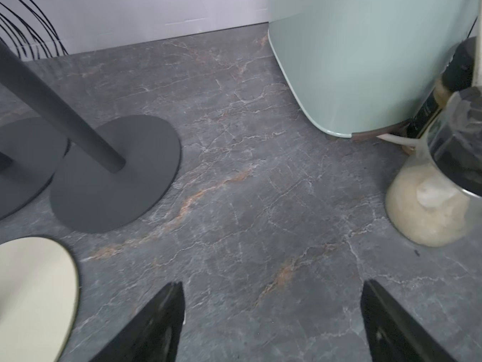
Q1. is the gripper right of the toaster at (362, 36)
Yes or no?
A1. no

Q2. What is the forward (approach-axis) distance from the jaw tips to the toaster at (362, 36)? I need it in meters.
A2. 0.125 m in the pointing direction.

